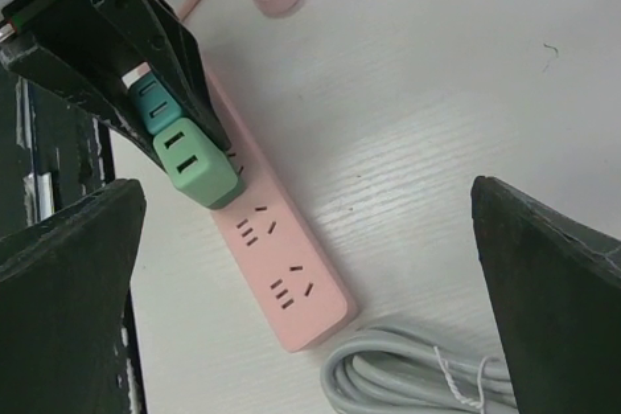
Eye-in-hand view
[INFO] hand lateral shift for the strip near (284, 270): 1.3 cm left.
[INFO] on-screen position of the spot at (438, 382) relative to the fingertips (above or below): Below.
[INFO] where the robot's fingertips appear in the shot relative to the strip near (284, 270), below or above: Above.
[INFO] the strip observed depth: 31.7 cm.
